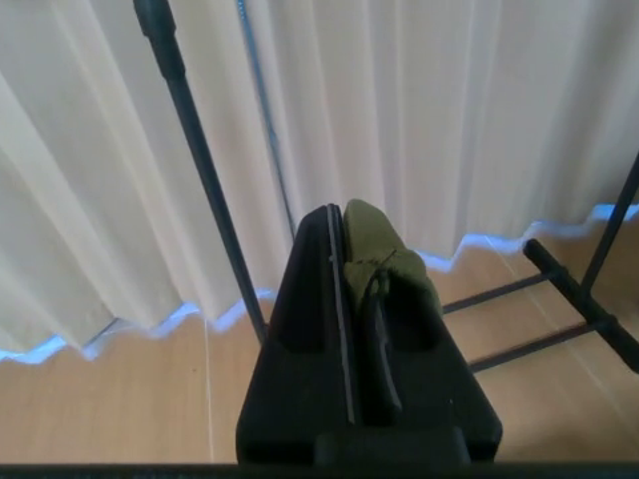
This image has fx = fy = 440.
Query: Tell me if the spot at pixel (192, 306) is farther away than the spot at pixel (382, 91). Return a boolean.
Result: True
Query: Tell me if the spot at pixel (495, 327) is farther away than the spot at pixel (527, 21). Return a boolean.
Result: True
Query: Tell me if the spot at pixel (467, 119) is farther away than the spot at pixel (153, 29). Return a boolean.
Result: True
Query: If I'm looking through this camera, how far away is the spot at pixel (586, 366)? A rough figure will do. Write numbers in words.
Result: Nine hundred forty millimetres.
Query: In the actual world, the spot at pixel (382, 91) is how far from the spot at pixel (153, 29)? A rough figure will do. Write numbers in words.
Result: Five hundred five millimetres.
